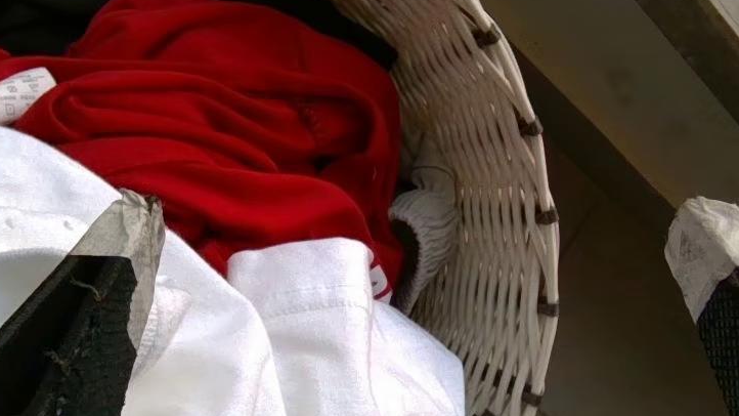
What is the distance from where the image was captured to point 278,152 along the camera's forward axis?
264mm

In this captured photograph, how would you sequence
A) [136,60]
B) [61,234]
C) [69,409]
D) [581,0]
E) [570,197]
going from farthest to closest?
[570,197] → [581,0] → [136,60] → [61,234] → [69,409]

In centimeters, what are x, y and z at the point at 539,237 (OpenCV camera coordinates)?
(7.3, 1.3, 28.4)

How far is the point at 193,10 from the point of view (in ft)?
0.843

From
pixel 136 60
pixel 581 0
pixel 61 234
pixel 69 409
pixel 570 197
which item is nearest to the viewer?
pixel 69 409

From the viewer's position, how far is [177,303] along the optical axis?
17.7 centimetres

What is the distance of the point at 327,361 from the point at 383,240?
0.120 meters

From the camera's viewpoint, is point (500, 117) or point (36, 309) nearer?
point (36, 309)

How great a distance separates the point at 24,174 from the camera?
18.3cm

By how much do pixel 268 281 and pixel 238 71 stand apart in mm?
91

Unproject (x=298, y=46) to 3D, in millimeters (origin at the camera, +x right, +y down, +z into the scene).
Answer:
(-30, -67, 280)

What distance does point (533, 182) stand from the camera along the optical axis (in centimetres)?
28.2

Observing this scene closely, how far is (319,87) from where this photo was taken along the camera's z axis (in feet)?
0.892

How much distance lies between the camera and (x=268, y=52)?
0.273 metres

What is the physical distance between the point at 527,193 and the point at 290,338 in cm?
13.3

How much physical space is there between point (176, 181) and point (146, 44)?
6.0 centimetres

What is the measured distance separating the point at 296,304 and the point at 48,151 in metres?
0.085

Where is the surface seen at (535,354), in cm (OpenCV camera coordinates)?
(7.2, 6.3, 28.3)

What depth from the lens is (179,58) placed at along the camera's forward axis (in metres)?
0.253

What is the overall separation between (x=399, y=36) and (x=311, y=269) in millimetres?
146

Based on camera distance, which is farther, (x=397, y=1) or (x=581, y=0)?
(x=581, y=0)

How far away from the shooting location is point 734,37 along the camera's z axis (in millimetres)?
414

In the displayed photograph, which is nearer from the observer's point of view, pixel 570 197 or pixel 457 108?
pixel 457 108
